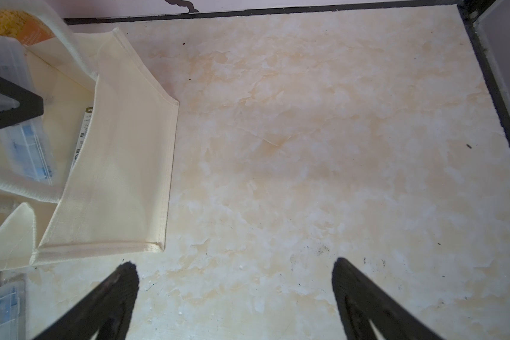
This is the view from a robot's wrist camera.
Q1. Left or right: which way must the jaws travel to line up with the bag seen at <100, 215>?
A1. left

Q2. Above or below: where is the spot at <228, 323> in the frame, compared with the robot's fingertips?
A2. below

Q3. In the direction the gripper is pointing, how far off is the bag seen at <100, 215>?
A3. roughly 9.8 cm

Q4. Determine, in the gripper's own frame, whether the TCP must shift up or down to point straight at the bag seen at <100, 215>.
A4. down

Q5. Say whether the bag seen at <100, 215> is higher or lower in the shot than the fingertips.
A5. higher

